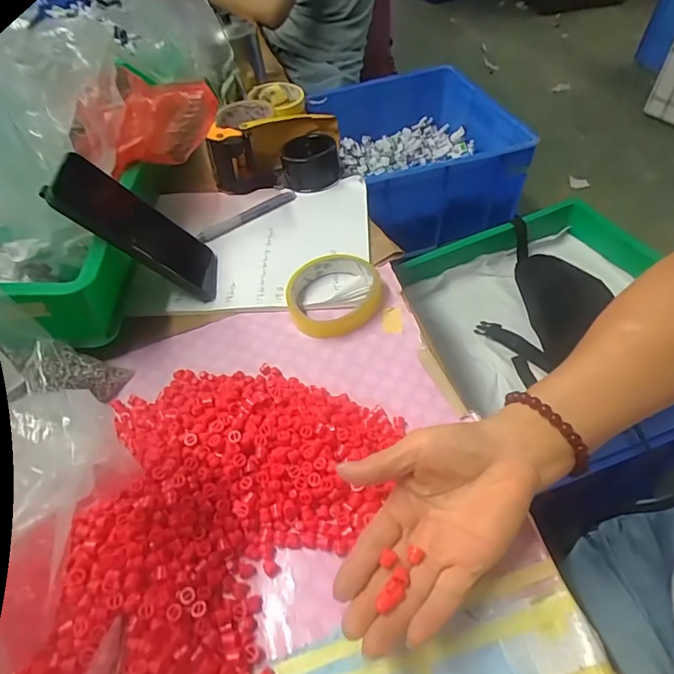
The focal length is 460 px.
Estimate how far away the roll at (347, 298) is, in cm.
44.9
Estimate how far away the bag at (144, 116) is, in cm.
50.8
